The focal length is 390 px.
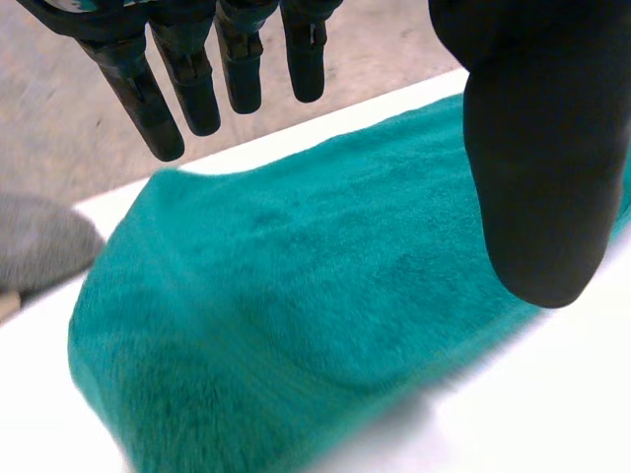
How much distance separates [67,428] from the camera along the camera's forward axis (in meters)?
0.182

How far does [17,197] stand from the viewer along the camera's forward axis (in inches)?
13.05

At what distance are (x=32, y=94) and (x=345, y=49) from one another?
52.8 cm

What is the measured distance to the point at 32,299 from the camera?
30.9 centimetres

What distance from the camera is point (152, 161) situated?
62.9 centimetres

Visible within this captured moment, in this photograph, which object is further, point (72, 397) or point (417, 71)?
point (417, 71)

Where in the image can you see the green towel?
(296, 314)

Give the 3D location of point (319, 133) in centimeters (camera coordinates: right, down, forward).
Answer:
(0.6, -17.1, 62.3)

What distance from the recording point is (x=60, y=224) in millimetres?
320

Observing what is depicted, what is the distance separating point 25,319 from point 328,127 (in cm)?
50.1

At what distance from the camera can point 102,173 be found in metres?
0.596

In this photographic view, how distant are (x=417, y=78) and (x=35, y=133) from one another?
734 mm

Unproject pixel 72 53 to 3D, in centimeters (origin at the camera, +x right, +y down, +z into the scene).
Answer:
(-33.9, -25.9, 53.3)

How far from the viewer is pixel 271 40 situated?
67.1 cm

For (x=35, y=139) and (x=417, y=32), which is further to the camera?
(x=417, y=32)

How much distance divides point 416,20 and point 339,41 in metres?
0.204

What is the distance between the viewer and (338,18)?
2.370 feet

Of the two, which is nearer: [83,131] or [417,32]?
[83,131]
